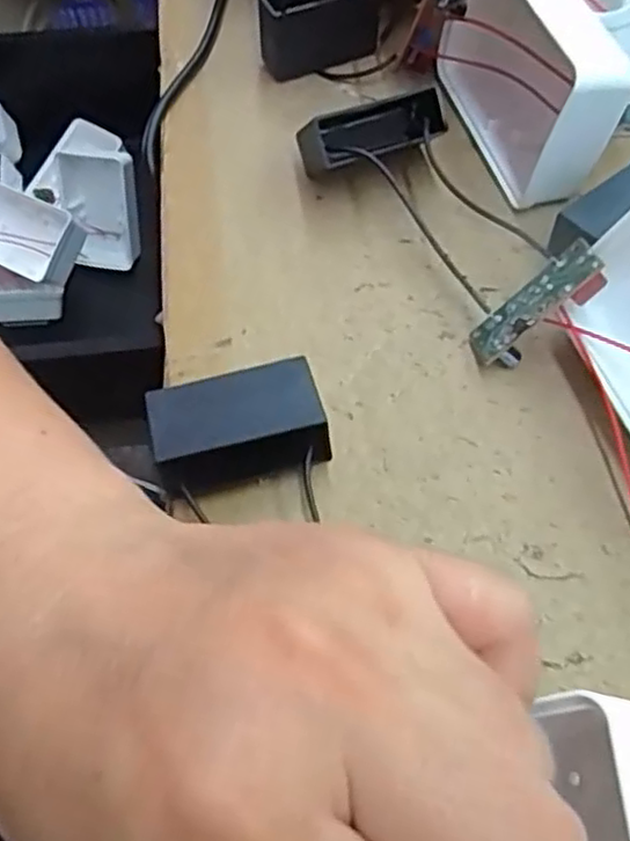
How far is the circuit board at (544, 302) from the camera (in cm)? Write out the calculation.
Edge pixels: (475, 357), (591, 250)
True size ≈ 4.9 cm
Apparent size = √((591 - 475)² + (357 - 250)²) = 158 px
Focal length ≈ 740 px
Distance from the camera = focal length · true size / apparent size = 740 · 4.9 / 158 = 22.9 cm
